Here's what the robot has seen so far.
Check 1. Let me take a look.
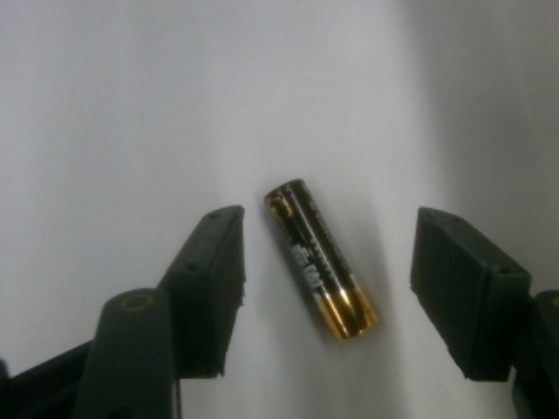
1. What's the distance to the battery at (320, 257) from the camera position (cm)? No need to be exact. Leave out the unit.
11
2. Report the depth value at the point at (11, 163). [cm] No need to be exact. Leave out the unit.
13
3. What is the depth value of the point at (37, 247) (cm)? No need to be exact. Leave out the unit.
12
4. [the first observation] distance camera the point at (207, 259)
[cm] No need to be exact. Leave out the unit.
7
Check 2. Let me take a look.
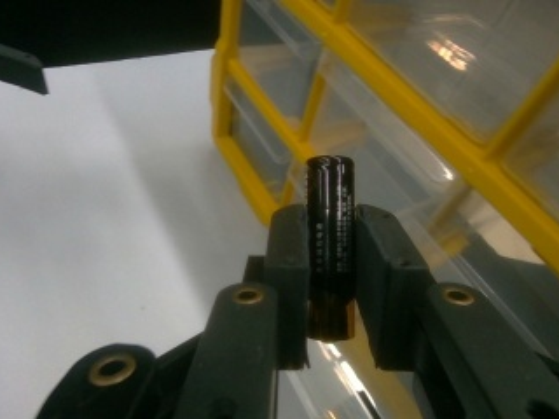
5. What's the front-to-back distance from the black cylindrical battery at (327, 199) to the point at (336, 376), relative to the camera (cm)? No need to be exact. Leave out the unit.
21
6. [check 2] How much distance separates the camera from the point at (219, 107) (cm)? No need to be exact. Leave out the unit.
39
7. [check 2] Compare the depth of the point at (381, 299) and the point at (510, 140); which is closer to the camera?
point at (381, 299)
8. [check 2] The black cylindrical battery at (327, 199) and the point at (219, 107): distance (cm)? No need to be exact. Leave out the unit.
33
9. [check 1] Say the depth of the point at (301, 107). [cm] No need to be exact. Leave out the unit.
13
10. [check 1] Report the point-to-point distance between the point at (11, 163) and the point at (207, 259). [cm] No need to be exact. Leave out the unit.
10
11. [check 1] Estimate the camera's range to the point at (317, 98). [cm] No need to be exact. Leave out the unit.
13
